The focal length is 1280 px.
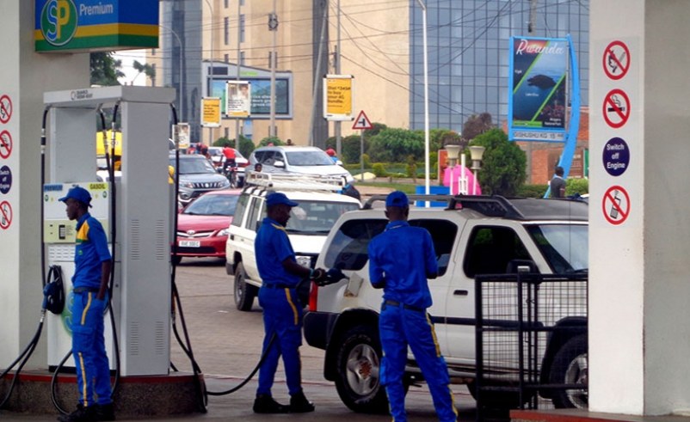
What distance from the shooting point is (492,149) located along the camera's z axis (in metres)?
45.5

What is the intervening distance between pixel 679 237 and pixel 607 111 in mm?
998

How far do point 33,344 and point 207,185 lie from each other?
30.9 meters

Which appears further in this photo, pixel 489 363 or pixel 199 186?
pixel 199 186

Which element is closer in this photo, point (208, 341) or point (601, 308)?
point (601, 308)

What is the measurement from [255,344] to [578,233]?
7.55 metres

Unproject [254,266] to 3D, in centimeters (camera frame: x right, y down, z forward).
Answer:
(-147, 89, 2070)

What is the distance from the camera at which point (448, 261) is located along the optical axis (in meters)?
11.7

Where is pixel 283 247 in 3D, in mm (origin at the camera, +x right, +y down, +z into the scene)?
(-572, 344, 11914)

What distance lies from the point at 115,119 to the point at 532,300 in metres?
4.21

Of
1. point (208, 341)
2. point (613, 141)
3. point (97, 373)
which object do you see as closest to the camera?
point (613, 141)

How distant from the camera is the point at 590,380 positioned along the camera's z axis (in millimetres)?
9000

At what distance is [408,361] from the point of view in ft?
38.4

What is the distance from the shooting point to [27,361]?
1209cm

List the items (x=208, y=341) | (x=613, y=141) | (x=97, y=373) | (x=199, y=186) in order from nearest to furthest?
1. (x=613, y=141)
2. (x=97, y=373)
3. (x=208, y=341)
4. (x=199, y=186)

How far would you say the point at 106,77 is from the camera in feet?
197

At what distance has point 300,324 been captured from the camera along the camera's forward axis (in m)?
11.9

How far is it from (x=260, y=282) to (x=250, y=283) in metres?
0.63

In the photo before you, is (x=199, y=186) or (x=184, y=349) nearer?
(x=184, y=349)

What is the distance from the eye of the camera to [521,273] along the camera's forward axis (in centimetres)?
988

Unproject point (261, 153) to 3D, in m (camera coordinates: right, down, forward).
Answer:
(-3.06, -2.10, 46.75)

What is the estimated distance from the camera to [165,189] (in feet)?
37.5

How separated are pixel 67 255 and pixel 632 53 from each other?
5475 mm
